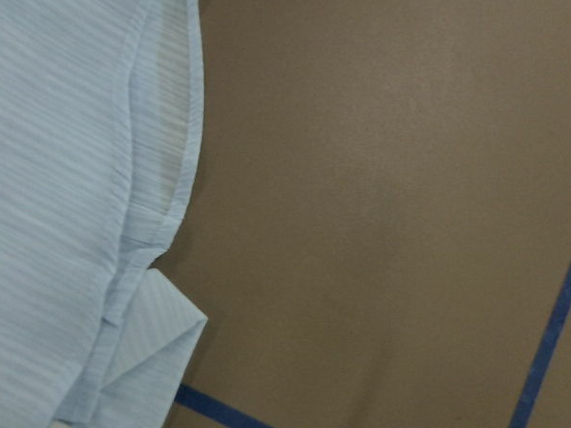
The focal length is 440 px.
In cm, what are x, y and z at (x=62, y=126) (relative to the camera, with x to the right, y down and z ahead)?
(-11.7, -4.6, 23.0)

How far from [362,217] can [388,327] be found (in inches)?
2.44

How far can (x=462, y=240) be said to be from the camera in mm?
258

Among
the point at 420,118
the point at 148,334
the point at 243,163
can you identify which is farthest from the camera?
the point at 420,118

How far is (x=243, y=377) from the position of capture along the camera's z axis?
0.227 metres

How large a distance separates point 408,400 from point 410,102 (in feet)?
0.557

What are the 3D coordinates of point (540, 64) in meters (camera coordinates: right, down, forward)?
(0.163, -0.095, 0.282)

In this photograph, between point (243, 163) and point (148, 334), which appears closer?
point (148, 334)

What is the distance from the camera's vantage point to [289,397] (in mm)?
230

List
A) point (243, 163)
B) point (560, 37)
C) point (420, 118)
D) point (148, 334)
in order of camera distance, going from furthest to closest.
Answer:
point (560, 37), point (420, 118), point (243, 163), point (148, 334)

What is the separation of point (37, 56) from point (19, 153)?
5.3 centimetres

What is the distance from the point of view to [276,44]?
0.254m

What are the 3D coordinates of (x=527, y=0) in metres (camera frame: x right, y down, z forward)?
(0.157, -0.138, 0.287)

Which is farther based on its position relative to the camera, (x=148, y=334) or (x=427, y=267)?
(x=427, y=267)

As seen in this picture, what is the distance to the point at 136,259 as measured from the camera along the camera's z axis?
0.227 m

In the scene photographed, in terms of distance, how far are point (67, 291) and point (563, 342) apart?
0.915 feet

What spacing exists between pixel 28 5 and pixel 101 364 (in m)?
0.193

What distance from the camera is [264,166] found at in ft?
0.799

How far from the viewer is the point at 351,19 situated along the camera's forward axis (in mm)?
265

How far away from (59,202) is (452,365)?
22.9 centimetres

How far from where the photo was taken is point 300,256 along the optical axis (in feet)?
0.785

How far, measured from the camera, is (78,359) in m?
0.216
